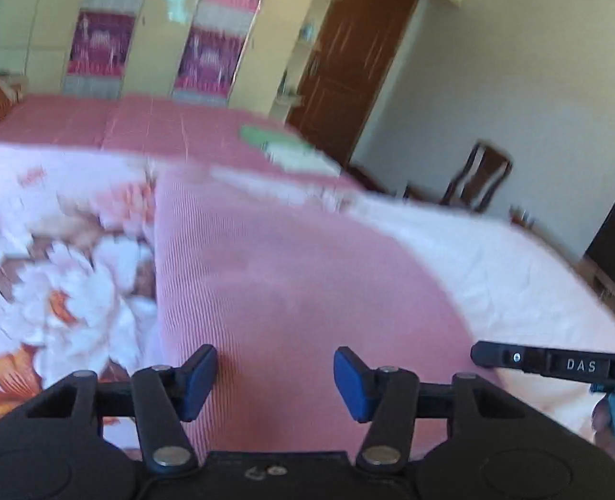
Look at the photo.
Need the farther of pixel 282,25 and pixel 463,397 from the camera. pixel 282,25
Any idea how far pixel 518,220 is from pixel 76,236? approx. 2.13 m
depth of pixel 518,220 approx. 1.82 m
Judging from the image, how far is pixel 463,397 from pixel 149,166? approx. 0.38 m
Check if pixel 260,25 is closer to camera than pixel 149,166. no
